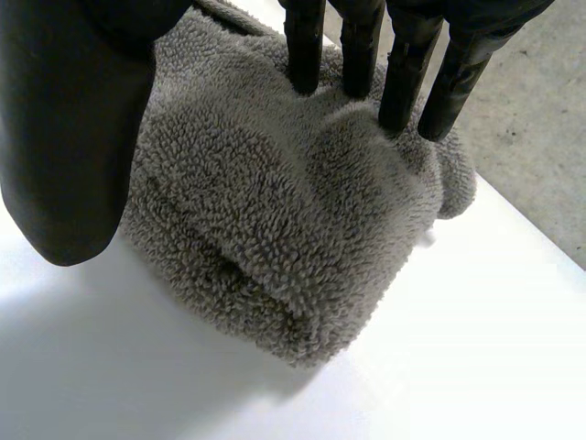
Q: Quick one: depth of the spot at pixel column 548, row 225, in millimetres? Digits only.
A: 552
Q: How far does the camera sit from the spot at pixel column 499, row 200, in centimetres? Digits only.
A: 55.0
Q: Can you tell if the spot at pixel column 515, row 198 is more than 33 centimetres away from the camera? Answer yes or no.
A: Yes.
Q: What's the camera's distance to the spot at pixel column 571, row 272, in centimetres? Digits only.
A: 49.8
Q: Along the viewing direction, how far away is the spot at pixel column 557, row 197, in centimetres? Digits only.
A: 53.9
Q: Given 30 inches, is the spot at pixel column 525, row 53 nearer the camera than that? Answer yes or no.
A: Yes.
